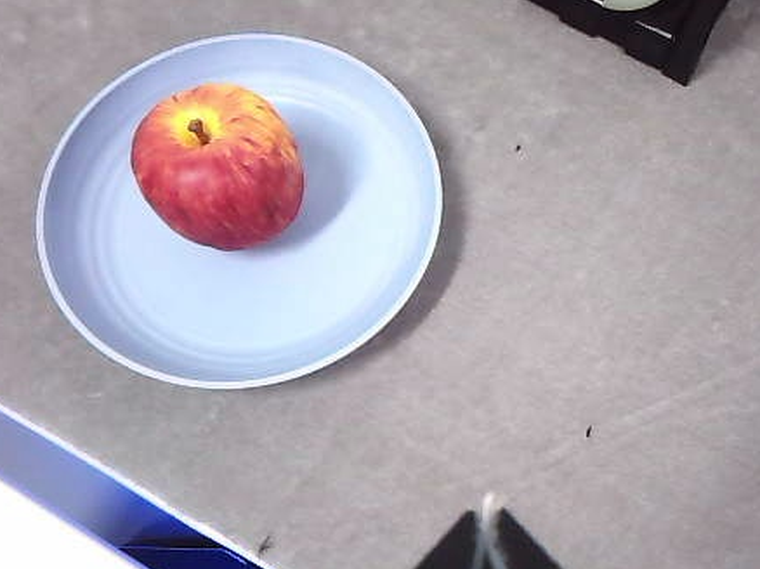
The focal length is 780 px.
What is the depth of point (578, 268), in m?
0.414
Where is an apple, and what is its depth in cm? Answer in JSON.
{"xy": [216, 151], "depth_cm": 33.1}
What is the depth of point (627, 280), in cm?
41.2
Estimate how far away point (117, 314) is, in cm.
38.3
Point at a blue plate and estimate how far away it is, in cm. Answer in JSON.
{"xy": [188, 313], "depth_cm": 39.1}
